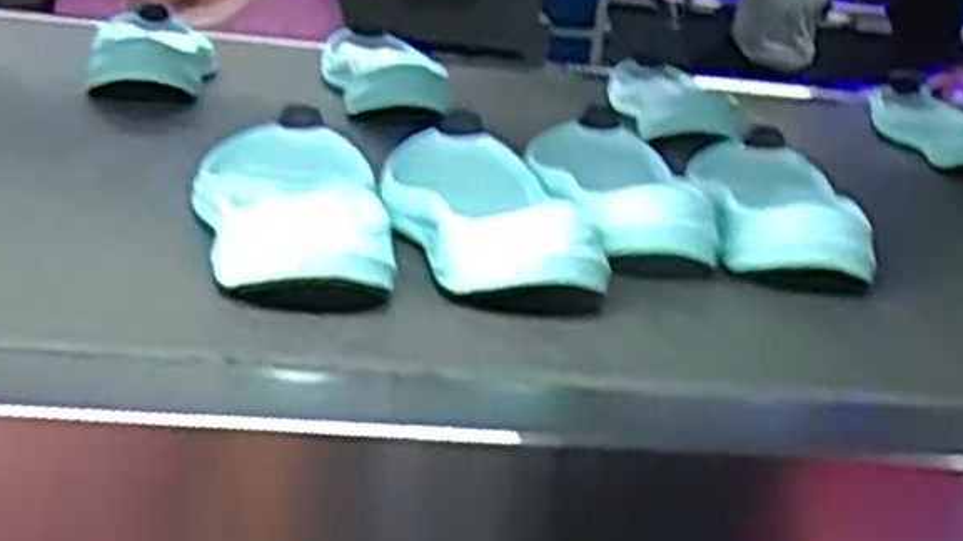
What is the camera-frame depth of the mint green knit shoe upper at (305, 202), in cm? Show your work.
Opposite edges: (193, 211), (387, 213)
True size across the line of sight ≈ 9.1 cm
Size in pixels = √((387 − 193)² + (213 − 211)²) = 194 px
Focal length ≈ 1240 px
Depth = focal length × true size / size in pixels = 1240 × 9.1 / 194 = 58.2 cm
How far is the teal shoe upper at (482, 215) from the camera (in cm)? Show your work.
Opposite edges: (410, 136), (599, 299)
True size across the line of sight ≈ 12.3 cm
Size in pixels = √((599 − 410)² + (299 − 136)²) = 250 px
Depth = focal length × true size / size in pixels = 1240 × 12.3 / 250 = 61.0 cm
